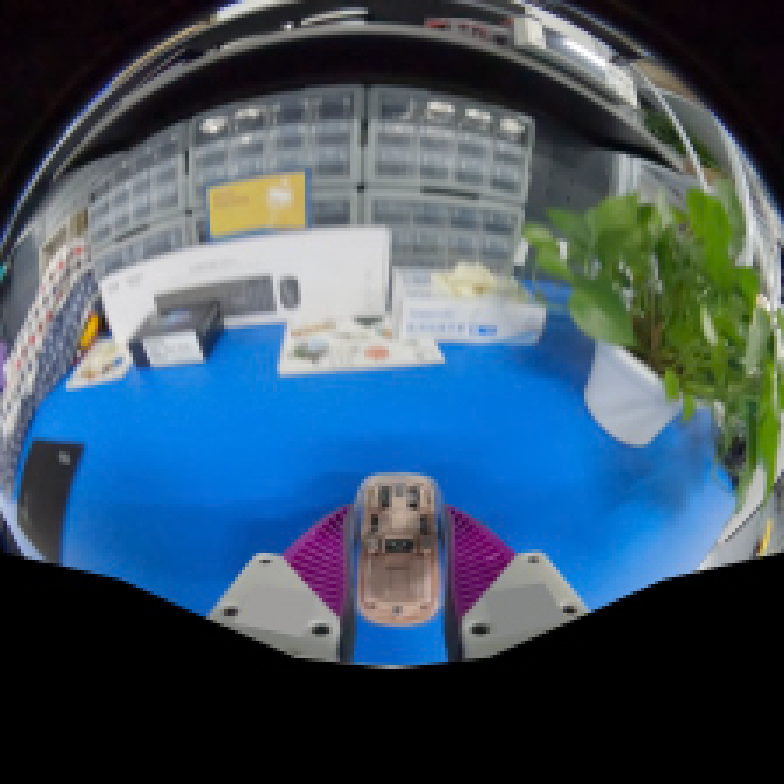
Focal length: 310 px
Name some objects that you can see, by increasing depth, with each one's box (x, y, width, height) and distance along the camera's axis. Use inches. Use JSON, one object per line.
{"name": "white plant pot", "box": [584, 343, 98, 105], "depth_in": 10.4}
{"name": "yellow card", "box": [206, 172, 102, 66], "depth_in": 12.8}
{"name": "small black box", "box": [130, 301, 94, 67], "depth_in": 13.3}
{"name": "sticker sheet", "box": [276, 318, 168, 56], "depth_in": 16.1}

